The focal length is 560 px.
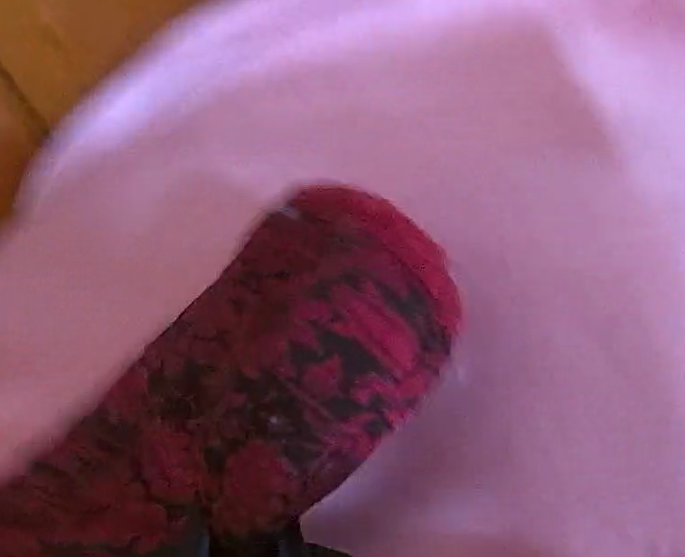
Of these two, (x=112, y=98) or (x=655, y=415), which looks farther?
(x=112, y=98)

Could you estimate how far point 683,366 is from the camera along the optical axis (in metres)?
0.14

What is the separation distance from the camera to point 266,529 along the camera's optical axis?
10.8 cm

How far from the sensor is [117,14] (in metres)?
0.46

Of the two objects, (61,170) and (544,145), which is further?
(61,170)

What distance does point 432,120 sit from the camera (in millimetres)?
240

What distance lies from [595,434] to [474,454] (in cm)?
3.4

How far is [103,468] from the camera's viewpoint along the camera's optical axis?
5.64 inches

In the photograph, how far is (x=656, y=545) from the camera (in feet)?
0.36

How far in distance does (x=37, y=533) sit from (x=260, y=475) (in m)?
0.08

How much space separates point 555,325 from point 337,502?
0.08 metres

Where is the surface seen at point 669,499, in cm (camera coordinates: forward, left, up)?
(11.6, -8.6, -5.1)

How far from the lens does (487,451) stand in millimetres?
140

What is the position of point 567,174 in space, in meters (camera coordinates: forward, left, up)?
(0.199, -0.087, 0.041)

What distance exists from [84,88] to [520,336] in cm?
45.5

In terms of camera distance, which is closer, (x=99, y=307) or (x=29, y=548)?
(x=29, y=548)

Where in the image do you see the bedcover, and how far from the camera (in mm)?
(644, 308), 154 mm

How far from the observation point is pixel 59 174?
0.34 meters
